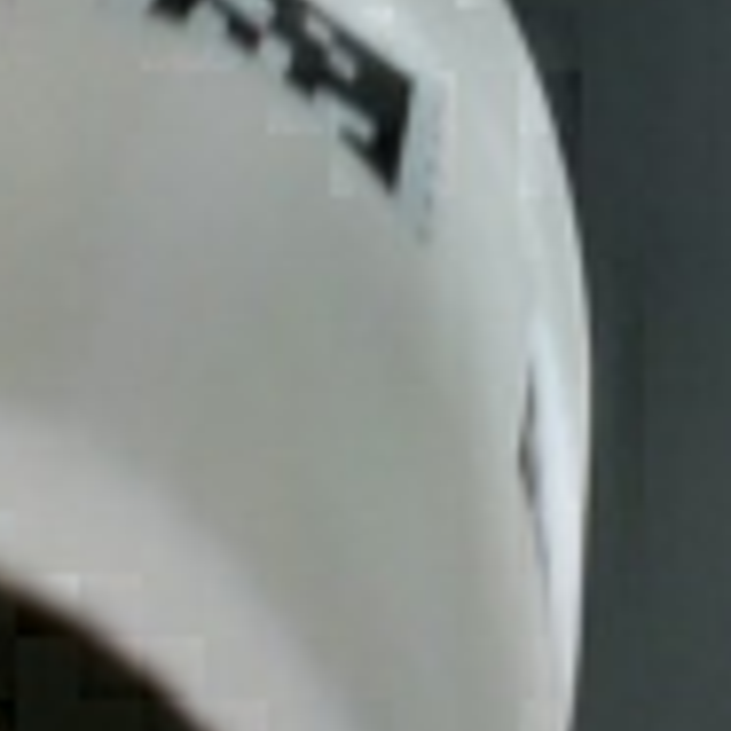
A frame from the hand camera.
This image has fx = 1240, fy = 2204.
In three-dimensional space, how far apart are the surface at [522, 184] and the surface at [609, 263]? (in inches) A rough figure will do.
1 in.

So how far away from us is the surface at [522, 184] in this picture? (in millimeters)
134 mm.

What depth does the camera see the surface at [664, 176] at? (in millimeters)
154 mm.

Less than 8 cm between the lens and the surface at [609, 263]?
No.

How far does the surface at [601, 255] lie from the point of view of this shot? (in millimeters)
156 mm.

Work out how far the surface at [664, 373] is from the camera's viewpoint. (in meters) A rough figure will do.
0.16 m.

